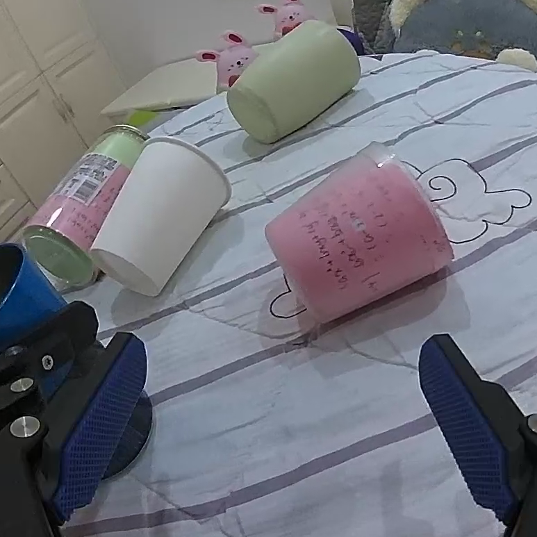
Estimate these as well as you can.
In the camera image, which way does the gripper travel when it goes straight from the white cup @ (174,189) over to the pink cup @ (367,230): left or right? Answer: right
Sharing only one half of the picture, right or left, which half would mostly leave out the pink cup @ (367,230)? Answer: left
Suppose a leash fixed at the camera lets a toy go as far as the white cup @ (174,189) at most. Could the toy get to the pink cup @ (367,230)? Answer: yes
If a sensor reports each object's distance from the lens in meters, which reading would be higher, the pink cup @ (367,230) or the white cup @ (174,189)? Answer: the white cup
